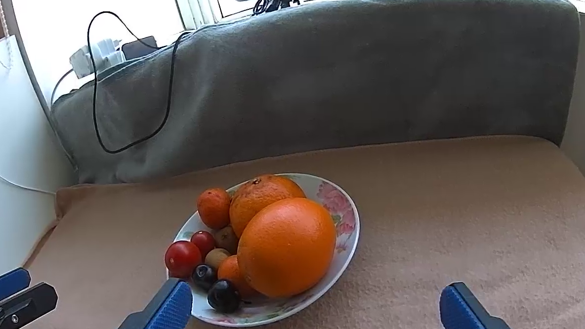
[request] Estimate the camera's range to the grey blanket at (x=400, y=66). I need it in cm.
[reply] 29.2 centimetres
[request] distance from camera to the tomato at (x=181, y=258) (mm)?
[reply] 234 millimetres
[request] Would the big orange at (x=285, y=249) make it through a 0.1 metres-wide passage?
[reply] yes
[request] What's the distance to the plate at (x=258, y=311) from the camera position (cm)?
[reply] 20.8 centimetres
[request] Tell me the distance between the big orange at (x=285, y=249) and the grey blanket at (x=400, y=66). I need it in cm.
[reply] 22.9 centimetres
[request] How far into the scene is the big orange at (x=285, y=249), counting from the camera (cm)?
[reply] 18.6 centimetres
